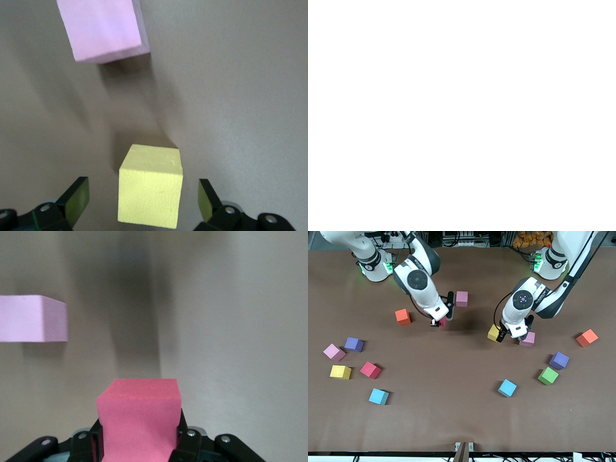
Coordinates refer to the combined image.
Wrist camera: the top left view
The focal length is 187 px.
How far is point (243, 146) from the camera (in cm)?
22.0
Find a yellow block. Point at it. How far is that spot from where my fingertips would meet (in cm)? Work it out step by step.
Where the fingertips would meet: pixel (143, 188), depth ~ 16.4 cm
Yellow block: pixel (150, 185), depth ~ 17.3 cm
Forward = object depth - fingertip depth = 17.3 - 16.4 = 0.9 cm
Right of the fingertips ~ 0.6 cm
Down from the fingertips ~ 0.1 cm
Total distance = sqrt(forward**2 + right**2 + down**2) = sqrt(0.9**2 + 0.6**2 + 0.1**2) = 1.1 cm
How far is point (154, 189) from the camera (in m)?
0.173
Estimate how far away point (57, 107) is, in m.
0.229
